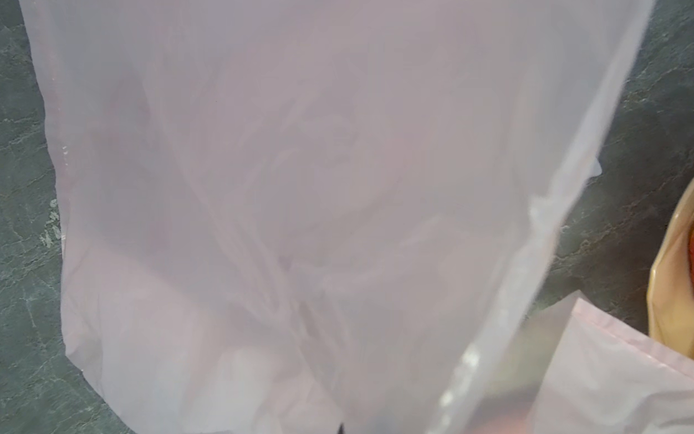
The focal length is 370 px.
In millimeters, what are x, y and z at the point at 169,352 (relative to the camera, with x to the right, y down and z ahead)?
(-131, 94, 275)

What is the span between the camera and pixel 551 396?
0.139 meters

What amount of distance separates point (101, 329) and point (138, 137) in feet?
0.458

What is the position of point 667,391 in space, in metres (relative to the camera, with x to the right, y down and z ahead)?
(0.122, 0.062, 0.137)

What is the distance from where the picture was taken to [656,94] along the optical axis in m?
0.251

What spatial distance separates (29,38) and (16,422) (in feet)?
0.961

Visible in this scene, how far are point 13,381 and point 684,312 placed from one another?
0.509 meters

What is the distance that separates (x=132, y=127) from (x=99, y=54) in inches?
2.18

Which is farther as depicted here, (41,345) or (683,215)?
(41,345)

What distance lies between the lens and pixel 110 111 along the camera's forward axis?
0.290m

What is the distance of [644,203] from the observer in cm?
25.5

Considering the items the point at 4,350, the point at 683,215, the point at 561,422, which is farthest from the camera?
the point at 4,350

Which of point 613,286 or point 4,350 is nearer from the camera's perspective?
point 613,286

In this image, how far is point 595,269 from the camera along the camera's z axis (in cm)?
26.1

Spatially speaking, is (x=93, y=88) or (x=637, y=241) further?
(x=93, y=88)

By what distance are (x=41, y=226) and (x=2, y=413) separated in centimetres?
15.7

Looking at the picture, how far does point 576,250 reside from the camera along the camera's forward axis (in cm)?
26.1

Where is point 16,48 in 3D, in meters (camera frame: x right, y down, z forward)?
(-0.252, -0.120, 0.295)

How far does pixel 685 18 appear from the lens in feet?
0.809

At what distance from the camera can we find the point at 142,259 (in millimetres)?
288

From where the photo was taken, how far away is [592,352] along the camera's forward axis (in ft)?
0.479

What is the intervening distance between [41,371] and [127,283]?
4.52 inches

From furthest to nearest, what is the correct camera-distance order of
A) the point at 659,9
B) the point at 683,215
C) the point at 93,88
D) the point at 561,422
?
the point at 93,88
the point at 659,9
the point at 683,215
the point at 561,422
